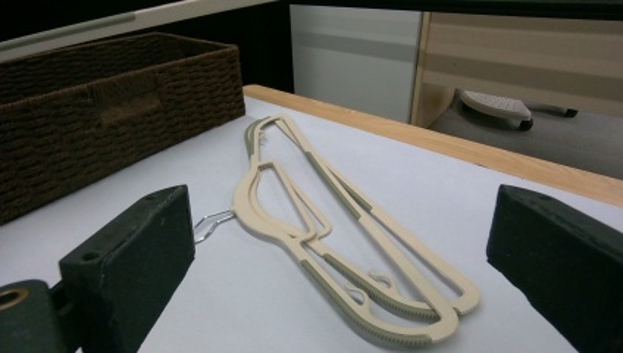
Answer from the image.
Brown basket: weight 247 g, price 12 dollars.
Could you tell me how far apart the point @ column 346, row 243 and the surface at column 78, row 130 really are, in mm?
About 349mm
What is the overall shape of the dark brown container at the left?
Rectangular, like an open box
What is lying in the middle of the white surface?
It looks like beige plastic clothes hangers with metal hooks.
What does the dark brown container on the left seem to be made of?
Woven wicker or a similar material
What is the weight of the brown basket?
The brown basket weighs 247 g.
